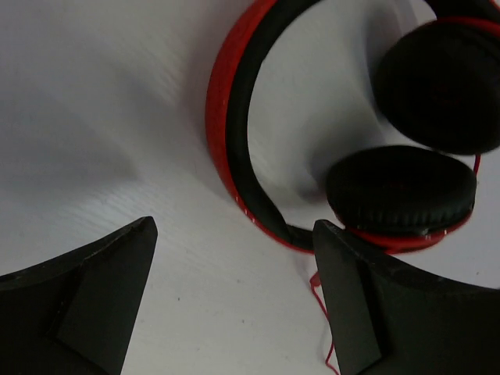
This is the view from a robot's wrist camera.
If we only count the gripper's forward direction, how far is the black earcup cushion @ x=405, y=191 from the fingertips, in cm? 3.3 cm
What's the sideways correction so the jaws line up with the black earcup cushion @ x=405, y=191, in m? right by 0.101 m
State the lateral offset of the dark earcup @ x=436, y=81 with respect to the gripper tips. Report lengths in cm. right by 11.8 cm
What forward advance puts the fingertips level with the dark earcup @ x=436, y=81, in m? 0.082 m
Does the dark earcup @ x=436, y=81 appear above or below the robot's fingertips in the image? above
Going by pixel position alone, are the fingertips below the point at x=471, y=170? yes
